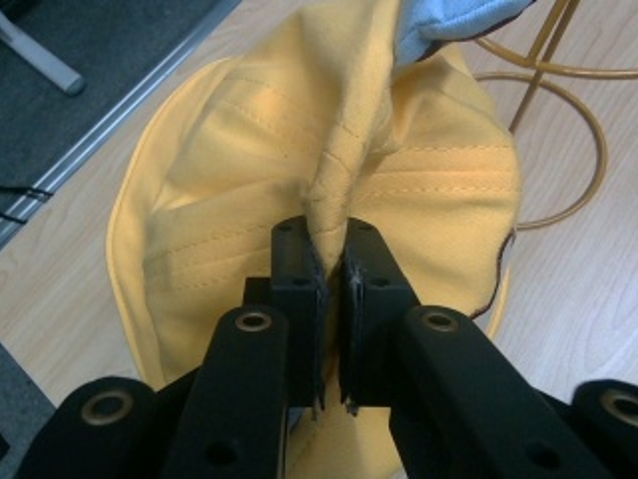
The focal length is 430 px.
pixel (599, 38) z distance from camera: 17.1 in
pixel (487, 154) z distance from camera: 5.3 in
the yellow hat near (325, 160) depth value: 3.8 in
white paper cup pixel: Not in frame
